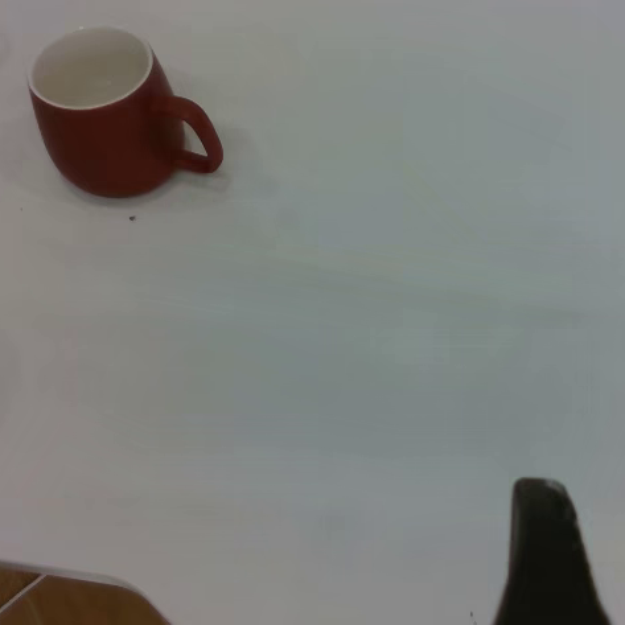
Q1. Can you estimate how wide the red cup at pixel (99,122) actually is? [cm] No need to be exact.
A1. 9 centimeters

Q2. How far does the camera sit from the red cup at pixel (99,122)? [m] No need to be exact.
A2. 0.51 meters

